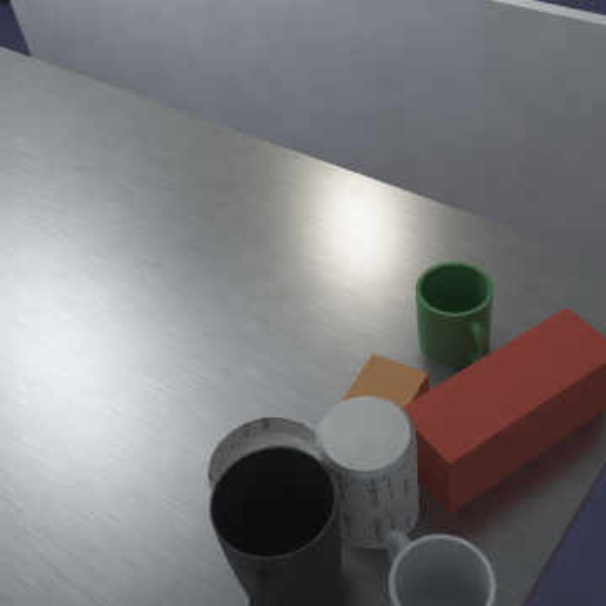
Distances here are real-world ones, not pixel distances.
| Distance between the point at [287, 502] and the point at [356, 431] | 0.09 meters |
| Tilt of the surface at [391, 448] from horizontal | 1 degree |
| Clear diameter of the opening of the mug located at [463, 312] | 0.06 meters |
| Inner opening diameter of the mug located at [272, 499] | 0.09 meters |
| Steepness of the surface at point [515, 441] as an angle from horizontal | 90 degrees |
